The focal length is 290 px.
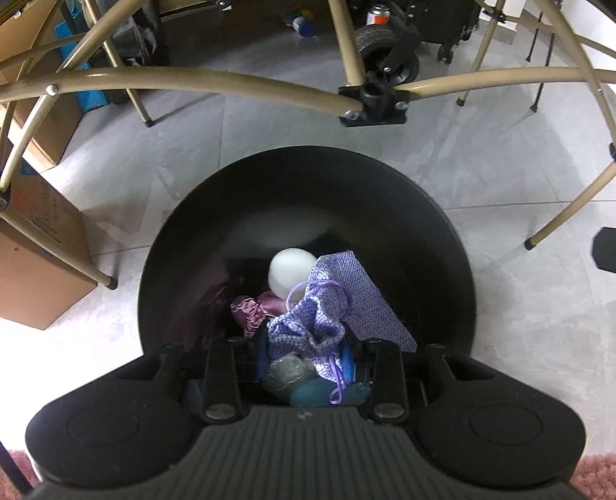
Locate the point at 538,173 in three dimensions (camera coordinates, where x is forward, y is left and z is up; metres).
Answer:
(0.542, -0.602, 0.217)

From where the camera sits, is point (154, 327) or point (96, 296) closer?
point (154, 327)

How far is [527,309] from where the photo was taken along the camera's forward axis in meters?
0.423

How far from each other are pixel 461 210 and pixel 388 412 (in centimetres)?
53.9

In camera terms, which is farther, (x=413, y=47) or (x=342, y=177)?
(x=413, y=47)

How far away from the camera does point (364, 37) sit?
505 millimetres

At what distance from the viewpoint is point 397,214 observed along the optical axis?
22.3 centimetres

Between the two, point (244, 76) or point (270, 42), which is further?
point (270, 42)

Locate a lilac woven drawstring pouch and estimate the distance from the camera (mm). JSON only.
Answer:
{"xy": [328, 303], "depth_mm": 143}

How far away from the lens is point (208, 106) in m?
0.616

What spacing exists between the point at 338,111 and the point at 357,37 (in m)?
0.557

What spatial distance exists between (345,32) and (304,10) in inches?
35.37

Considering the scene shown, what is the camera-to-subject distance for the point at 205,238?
0.741 ft

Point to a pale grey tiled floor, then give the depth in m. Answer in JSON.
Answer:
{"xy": [501, 270], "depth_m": 0.453}

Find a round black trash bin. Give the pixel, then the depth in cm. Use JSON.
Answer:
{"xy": [308, 180], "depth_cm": 23.4}

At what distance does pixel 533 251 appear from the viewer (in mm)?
464

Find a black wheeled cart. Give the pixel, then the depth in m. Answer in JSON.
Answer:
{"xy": [389, 53], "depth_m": 0.506}

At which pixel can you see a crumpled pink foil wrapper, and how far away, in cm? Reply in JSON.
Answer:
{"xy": [251, 312], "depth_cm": 33.3}

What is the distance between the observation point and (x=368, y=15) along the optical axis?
1.871ft

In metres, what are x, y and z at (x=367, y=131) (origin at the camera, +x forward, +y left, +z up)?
(0.570, -0.132, 0.270)

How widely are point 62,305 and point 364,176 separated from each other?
0.582 meters

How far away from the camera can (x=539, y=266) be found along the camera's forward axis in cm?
45.2

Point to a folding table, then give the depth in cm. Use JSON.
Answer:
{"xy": [161, 72], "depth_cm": 12.3}
